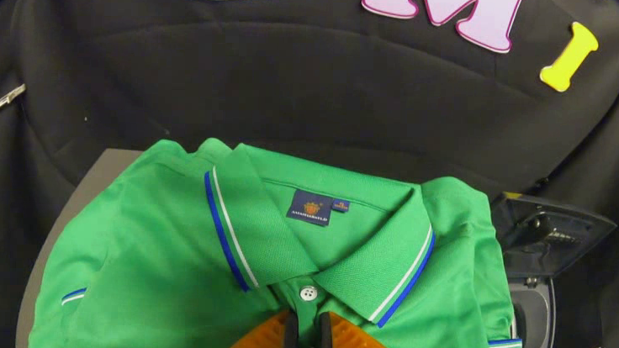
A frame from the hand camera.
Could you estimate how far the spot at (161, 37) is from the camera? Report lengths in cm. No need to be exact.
47
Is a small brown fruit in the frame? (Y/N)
N
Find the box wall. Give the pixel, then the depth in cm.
box wall not found
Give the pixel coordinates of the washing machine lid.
not in view
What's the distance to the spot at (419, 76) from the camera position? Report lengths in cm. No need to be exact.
57
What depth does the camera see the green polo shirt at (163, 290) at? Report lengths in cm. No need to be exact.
13
